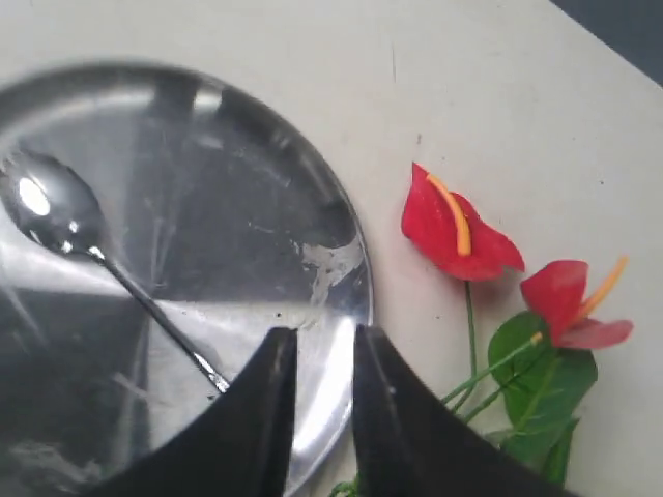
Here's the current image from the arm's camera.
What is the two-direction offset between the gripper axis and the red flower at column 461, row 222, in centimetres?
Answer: To center the red flower at column 461, row 222 on the tool axis, the gripper moves 8.9cm right and 4.2cm down.
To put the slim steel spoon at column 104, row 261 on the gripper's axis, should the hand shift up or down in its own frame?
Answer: For pointing at the slim steel spoon at column 104, row 261, the required vertical shift in the gripper's frame is down.
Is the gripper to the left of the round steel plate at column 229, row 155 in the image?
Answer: no
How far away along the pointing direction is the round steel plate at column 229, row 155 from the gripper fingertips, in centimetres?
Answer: In the pointing direction, the distance still to close between the jaws and the round steel plate at column 229, row 155 is 20.0cm.
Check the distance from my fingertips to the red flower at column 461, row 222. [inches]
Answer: Distance from the claw tips to the red flower at column 461, row 222 is estimated at 9.2in.
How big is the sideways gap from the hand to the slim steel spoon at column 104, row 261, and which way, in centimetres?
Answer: The horizontal offset in the image from the tool tip to the slim steel spoon at column 104, row 261 is 12.0cm left.
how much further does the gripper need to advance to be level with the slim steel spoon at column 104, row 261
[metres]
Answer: Projected onto the approach axis, the distance from the fingertips to the slim steel spoon at column 104, row 261 comes to 0.153m.
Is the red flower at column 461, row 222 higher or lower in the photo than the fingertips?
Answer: The red flower at column 461, row 222 is higher in the photo.
